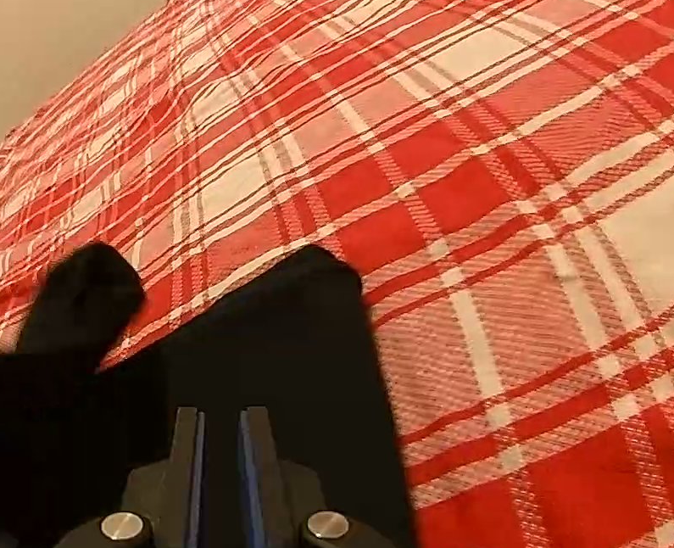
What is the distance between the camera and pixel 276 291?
0.196m

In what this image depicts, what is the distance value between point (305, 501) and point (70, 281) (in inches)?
4.77

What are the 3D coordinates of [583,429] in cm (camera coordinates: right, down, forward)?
(7.6, 4.4, 13.8)

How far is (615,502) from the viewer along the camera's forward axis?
4.75 inches

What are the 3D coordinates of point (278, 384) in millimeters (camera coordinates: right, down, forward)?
(-19, 37, 172)

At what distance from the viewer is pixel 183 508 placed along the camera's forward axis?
8.0cm

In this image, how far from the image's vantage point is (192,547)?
0.243 feet

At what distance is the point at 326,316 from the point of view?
0.592 feet

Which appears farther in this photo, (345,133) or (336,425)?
(345,133)

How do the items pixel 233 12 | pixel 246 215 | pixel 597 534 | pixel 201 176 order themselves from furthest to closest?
1. pixel 233 12
2. pixel 201 176
3. pixel 246 215
4. pixel 597 534

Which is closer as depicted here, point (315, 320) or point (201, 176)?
point (315, 320)

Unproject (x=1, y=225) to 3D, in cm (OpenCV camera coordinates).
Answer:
(-45.5, -7.1, 60.7)

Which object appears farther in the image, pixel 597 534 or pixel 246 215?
pixel 246 215

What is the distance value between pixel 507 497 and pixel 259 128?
0.939 ft

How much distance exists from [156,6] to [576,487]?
2.222 m

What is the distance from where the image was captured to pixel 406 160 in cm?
24.4

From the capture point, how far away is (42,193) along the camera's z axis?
1.930ft

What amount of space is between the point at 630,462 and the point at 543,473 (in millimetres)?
27

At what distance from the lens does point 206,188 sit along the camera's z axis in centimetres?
33.2

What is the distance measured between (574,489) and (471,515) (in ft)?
0.102

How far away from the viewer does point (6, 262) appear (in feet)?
1.599

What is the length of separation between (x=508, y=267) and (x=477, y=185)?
45mm

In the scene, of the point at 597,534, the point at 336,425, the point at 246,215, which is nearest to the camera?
the point at 597,534
